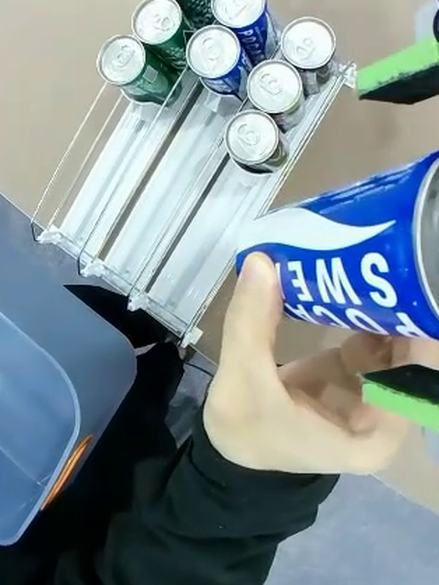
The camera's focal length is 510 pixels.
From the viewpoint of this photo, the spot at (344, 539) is 1.576 m away.
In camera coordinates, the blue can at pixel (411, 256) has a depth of 0.108 m.
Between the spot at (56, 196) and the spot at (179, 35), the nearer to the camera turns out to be the spot at (179, 35).
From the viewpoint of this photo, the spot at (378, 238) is 0.120 m away.
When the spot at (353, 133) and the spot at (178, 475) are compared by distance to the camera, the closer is the spot at (178, 475).
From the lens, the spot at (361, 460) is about 0.199 m away.
